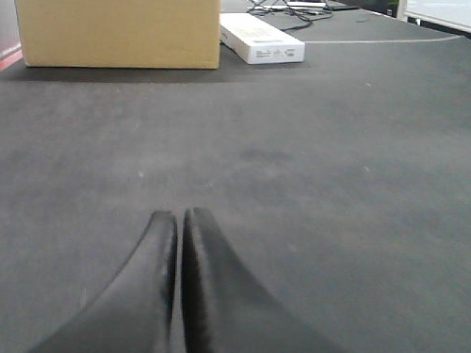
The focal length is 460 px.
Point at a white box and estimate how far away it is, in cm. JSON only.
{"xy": [256, 41], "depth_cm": 112.1}
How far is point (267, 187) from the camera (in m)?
0.524
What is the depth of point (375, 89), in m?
0.890
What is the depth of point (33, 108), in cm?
79.6
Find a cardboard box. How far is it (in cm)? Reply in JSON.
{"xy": [93, 10], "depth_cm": 100.6}
